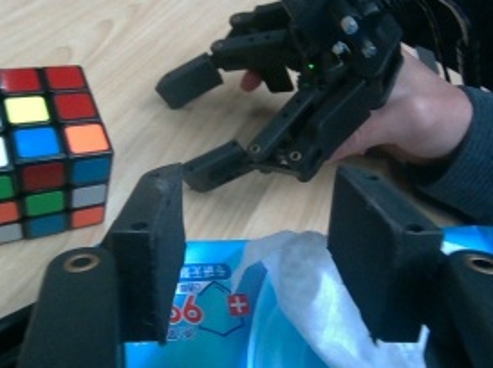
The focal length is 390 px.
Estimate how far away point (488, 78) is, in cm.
107.4
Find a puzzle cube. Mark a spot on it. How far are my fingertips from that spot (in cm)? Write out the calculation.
Where the fingertips would meet: at (255, 210), depth ≈ 11.4 cm
Puzzle cube: at (29, 134), depth ≈ 15.5 cm
Forward = object depth - fingertip depth = 15.5 - 11.4 = 4.1 cm
Right of the fingertips ≈ -8.6 cm
Down from the fingertips ≈ -2.7 cm
Distance = √(forward² + right² + down²) = √(4.1² + (-8.6)² + (-2.7)²) = 9.9 cm
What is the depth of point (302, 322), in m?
0.116
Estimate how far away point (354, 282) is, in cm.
9.0
